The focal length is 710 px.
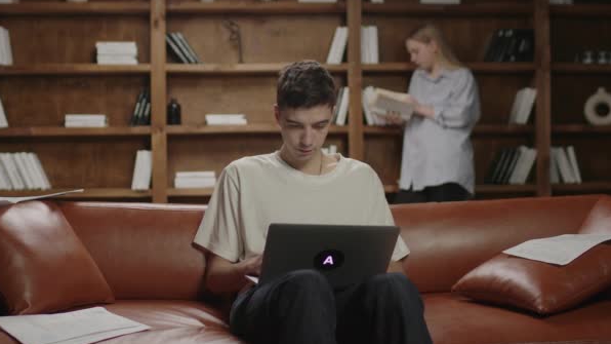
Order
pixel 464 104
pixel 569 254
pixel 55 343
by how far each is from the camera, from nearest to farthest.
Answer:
pixel 55 343 < pixel 569 254 < pixel 464 104

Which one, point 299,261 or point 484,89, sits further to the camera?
point 484,89

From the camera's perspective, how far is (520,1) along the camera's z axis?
15.8ft

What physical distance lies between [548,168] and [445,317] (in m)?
2.97

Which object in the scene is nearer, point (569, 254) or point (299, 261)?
point (299, 261)

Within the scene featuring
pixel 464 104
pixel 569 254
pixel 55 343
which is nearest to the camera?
pixel 55 343

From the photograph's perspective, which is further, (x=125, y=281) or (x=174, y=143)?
(x=174, y=143)

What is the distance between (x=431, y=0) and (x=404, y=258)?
2.77 meters

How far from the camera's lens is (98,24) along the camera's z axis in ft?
15.0

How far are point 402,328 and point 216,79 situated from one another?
11.2ft

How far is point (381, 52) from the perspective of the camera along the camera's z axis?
4774mm

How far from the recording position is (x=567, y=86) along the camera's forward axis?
4923 mm

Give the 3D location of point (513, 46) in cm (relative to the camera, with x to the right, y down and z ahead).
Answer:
(134, -81, 461)

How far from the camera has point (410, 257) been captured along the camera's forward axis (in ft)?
7.39

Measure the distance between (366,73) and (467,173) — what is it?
0.99 m

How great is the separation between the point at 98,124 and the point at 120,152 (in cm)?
32

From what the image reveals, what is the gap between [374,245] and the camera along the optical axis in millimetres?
1659

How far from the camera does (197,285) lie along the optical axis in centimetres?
216

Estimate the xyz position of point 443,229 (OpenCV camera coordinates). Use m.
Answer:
(0.45, 0.19, 2.31)

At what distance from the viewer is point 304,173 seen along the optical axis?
6.63 ft

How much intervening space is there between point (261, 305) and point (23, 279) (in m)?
0.73

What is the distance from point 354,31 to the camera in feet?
14.6

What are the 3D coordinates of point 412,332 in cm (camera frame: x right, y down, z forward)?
(22, 33, 149)
